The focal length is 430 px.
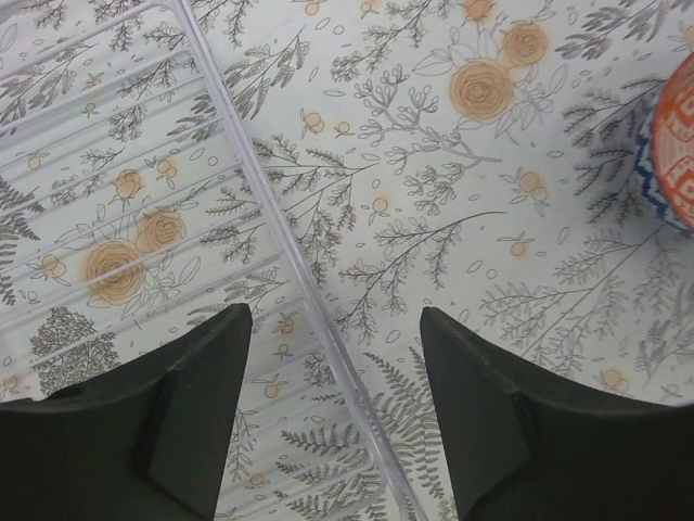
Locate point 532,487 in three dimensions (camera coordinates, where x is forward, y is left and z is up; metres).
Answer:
(0.068, -0.032, -0.036)

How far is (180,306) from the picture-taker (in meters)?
0.270

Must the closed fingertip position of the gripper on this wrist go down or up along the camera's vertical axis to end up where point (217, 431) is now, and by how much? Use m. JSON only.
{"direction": "down", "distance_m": 0.027}

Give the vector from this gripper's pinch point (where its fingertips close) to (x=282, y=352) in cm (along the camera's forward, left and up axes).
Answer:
(11.7, 3.4, -3.7)

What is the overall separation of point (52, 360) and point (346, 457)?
0.199 metres

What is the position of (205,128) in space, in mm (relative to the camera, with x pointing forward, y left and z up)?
(274, 86, 88)

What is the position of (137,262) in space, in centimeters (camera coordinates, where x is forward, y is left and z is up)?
(25.4, 12.1, 0.1)

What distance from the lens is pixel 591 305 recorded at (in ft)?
0.855

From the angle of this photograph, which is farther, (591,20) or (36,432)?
(591,20)

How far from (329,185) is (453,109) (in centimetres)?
9.2

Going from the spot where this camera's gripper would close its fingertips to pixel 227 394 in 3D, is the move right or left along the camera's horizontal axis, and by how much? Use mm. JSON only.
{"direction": "left", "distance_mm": 31}

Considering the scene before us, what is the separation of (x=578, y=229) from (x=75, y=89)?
0.337m

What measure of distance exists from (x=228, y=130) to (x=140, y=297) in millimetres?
121

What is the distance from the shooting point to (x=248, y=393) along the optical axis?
0.267 meters

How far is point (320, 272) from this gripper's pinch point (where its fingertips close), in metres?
0.119

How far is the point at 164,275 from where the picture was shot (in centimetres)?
27.1

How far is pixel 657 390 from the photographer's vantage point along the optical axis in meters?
0.257

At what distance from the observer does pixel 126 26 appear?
0.278 metres

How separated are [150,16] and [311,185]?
0.513 feet

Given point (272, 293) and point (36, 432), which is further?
point (272, 293)

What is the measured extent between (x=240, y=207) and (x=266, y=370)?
0.104 metres

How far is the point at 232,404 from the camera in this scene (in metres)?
0.129

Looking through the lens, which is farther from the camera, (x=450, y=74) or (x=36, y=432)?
(x=450, y=74)

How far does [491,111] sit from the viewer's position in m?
0.267

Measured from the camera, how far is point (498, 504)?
0.270ft
